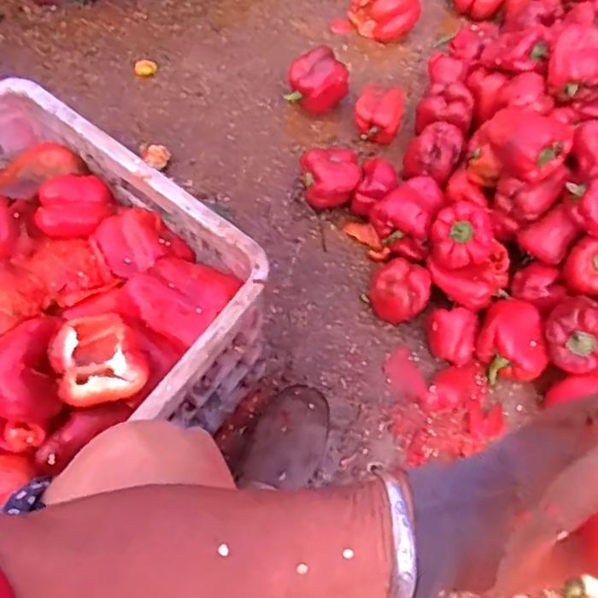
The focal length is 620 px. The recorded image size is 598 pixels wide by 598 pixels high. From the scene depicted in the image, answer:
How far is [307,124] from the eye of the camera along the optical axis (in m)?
0.997

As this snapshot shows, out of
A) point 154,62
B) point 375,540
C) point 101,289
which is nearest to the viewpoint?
point 375,540

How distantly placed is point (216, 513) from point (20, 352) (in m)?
0.339

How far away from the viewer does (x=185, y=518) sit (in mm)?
258

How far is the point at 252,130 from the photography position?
3.257 feet

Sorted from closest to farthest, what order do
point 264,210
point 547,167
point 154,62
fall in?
1. point 547,167
2. point 264,210
3. point 154,62

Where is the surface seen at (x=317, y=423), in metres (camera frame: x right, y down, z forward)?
(0.021, 0.143, 0.714)

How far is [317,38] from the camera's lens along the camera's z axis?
1.075 meters

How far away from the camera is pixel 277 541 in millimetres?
257

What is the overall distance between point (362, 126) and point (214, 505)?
79.1 cm

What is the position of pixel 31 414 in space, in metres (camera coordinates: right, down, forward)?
(-0.229, 0.099, 0.528)

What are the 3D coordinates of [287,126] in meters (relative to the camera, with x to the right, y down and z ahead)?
(-0.019, -0.279, 0.997)

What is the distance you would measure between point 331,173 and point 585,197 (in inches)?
13.00

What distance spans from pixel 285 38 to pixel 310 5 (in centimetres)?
8.7

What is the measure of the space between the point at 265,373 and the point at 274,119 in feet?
1.410

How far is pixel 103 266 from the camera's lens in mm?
612

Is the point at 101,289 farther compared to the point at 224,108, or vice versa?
the point at 224,108

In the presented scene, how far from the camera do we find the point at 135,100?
3.287 feet

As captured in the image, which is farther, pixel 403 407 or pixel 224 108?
pixel 224 108

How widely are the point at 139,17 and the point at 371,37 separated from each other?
0.406 m

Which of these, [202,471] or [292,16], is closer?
[202,471]

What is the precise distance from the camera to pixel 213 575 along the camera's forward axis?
0.809ft

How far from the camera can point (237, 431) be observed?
795 millimetres
